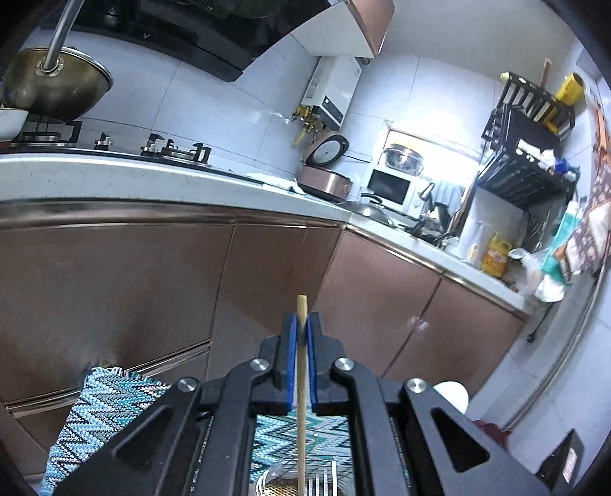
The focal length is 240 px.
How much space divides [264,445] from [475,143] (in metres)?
1.75

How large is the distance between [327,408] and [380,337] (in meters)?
0.96

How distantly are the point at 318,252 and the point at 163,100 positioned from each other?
2.727 ft

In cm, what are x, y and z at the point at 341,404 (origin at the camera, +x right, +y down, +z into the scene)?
(1.3, 4.8, 6.5)

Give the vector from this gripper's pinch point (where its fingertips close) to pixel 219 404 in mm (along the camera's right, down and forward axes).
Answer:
(-25, 10, -72)

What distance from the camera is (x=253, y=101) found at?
3.043 ft

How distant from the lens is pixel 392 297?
0.89 m

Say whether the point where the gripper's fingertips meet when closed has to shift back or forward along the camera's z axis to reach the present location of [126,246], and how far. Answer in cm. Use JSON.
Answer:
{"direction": "forward", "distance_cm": 13.7}

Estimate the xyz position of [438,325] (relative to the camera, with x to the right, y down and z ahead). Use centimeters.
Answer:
(54.3, 27.5, 79.8)

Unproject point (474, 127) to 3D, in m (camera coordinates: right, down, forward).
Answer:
(1.128, -0.847, 1.045)

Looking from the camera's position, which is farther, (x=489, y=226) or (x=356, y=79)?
(x=356, y=79)

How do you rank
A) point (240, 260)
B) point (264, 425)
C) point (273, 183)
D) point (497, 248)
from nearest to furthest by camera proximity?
point (264, 425) < point (240, 260) < point (273, 183) < point (497, 248)

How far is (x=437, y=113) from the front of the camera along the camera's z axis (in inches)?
45.67

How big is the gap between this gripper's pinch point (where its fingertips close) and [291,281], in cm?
64.8

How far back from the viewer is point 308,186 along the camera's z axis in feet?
4.35

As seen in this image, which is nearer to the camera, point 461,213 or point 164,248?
point 164,248

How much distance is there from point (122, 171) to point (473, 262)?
1489 millimetres

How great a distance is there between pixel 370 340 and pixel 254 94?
1254mm

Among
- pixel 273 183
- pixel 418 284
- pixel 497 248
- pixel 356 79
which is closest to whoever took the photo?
pixel 273 183

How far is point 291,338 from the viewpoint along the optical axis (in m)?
0.10

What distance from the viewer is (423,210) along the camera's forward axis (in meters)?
1.20

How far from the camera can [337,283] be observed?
1007 millimetres

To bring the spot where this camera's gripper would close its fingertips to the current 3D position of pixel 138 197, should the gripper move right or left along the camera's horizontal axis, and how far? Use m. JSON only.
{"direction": "left", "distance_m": 0.218}

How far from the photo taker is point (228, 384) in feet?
0.22

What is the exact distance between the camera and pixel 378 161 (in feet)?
4.57

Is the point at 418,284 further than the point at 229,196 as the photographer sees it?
Yes

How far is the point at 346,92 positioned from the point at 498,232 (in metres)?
1.30
